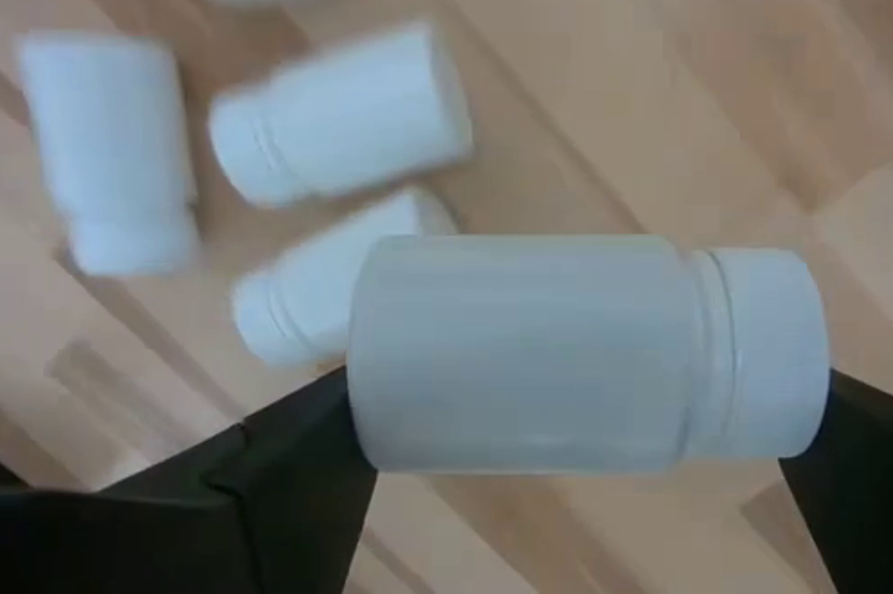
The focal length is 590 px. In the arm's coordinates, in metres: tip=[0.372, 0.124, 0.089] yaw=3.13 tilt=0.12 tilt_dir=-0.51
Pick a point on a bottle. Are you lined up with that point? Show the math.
Bottle: at (564, 353)
Going straight down, the gripper lands at: (578, 372)
Gap right in the picture ≈ -0.001 m
Gap up in the picture ≈ 0.015 m
Picture right, in the arm's axes = (cos(yaw), sin(yaw)) = (cos(3.13), sin(3.13)) = (-1.000, 0.012)
Picture up, in the arm's axes = (-sin(yaw), cos(yaw)) = (-0.012, -1.000)
Move = gap right × picture right + gap up × picture up = -0.001 × (-1.000, 0.012) + 0.015 × (-0.012, -1.000) = (0.001, -0.015) m
Goal = tip + move = (0.372, 0.124) + (0.001, -0.015) = (0.373, 0.109) m
Distance to move = √(0.001² + (-0.015)²) = 0.015 m
Lined up (within 0.02 m)? 0.015 < 0.02, so yes
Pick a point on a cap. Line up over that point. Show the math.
Cap: at (260, 177)
Going straight down, the gripper lands at: (578, 372)
Gap right in the picture ≈ -0.094 m
Gap up in the picture ≈ 0.026 m
Picture right, in the arm's axes = (cos(yaw), sin(yaw)) = (cos(3.13), sin(3.13)) = (-1.000, 0.012)
Picture up, in the arm's axes = (-sin(yaw), cos(yaw)) = (-0.012, -1.000)
Move = gap right × picture right + gap up × picture up = -0.094 × (-1.000, 0.012) + 0.026 × (-0.012, -1.000) = (0.094, -0.027) m
Goal = tip + move = (0.372, 0.124) + (0.094, -0.027) = (0.466, 0.097) m
Distance to move = √(0.094² + (-0.027)²) = 0.098 m
Lined up already (within 0.02 m)? 0.098 ≥ 0.02, so no
